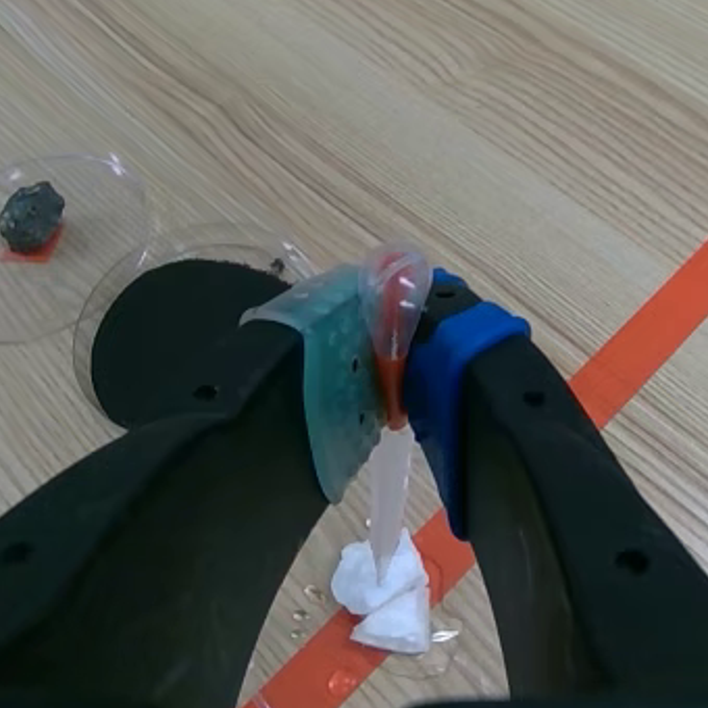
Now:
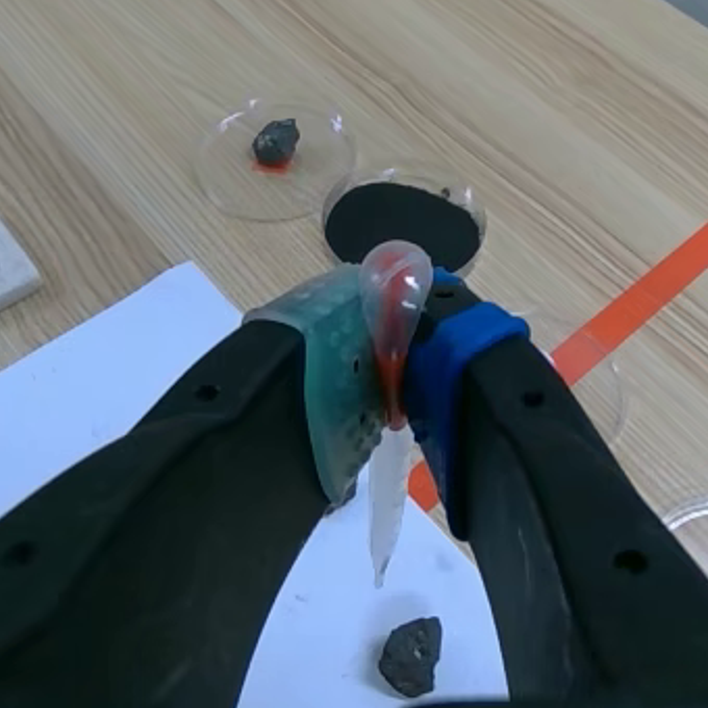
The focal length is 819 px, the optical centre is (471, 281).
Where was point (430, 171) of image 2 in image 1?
[257, 235]
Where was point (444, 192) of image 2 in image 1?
[275, 266]
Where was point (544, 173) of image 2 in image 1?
[428, 217]
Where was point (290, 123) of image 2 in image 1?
[41, 190]
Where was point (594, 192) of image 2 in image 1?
[503, 239]
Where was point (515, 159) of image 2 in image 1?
[385, 199]
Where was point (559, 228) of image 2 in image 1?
hidden
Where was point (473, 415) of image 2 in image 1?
on the gripper
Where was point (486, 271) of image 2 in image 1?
hidden
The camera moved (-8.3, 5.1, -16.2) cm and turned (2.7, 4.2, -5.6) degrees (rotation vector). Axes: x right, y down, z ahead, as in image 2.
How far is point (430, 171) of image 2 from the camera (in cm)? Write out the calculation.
In image 1: (257, 235)
Lens distortion: small
With the camera's turn undone = (257, 235) rotated by (-2.7, -4.2, 5.6) degrees = (196, 249)
Parallax in x = 196 - 430 = -234 px
Pixels from centre = 196 - 471 = -275 px
Depth = (focal length * move right - pixels from centre * move ahead) / parallax = (819 * (-8.3) - (-275) * (-16.2)) / (-234) = (-6797.7 - 4455) / (-234) = -11252.7 / (-234) = 48.1 cm
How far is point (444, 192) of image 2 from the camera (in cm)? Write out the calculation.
In image 1: (275, 266)
Lens distortion: small
With the camera's turn undone = (275, 266) rotated by (-2.7, -4.2, 5.6) degrees = (211, 282)
Parallax in x = 211 - 444 = -233 px
Pixels from centre = 211 - 471 = -260 px
Depth = (focal length * move right - pixels from centre * move ahead) / parallax = (819 * (-8.3) - (-260) * (-16.2)) / (-233) = (-6797.7 - 4212) / (-233) = -11009.7 / (-233) = 47.3 cm
